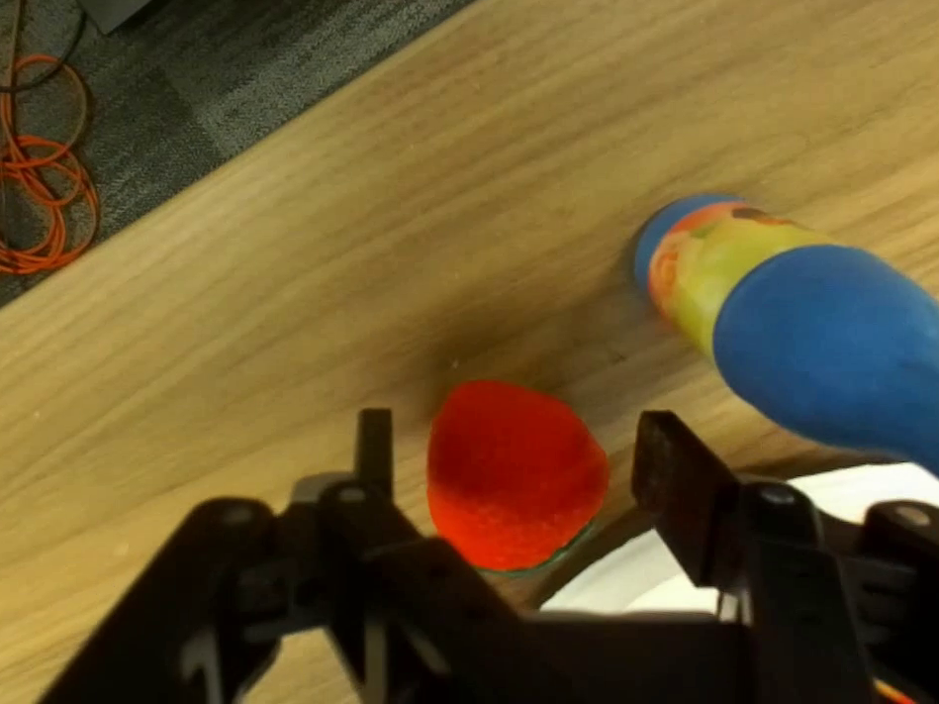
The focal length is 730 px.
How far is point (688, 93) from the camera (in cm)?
16.7
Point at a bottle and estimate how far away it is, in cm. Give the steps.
Position in the image: (828, 339)
Edge pixels: (805, 436), (902, 274)
Span in pixels = √((902 − 805)² + (436 − 274)²) = 189 px
Actual span ≈ 3.0 cm
Depth = focal length × actual span / span in pixels = 730 × 3.0 / 189 = 11.6 cm
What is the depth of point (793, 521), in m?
0.115
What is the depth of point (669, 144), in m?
0.171
